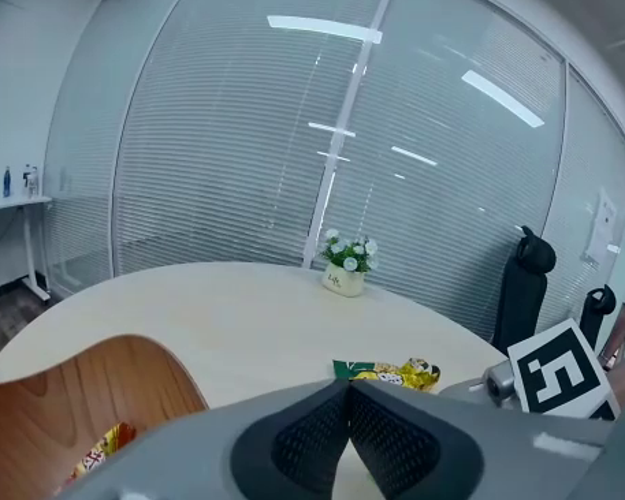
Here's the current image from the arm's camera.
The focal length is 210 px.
camera-to-point column 513, row 160 minus camera-to-point column 417, row 366? Answer in a sentence. Taking point column 417, row 366 as the reference, point column 513, row 160 is farther away by 407 mm.
camera-to-point column 333, row 354 minus camera-to-point column 179, row 368? Answer in a sentence. Taking point column 179, row 368 as the reference, point column 333, row 354 is farther away by 180 mm.
camera-to-point column 326, row 129 minus camera-to-point column 216, row 334? Answer in a sentence. Taking point column 216, row 334 as the reference, point column 326, row 129 is farther away by 442 mm.
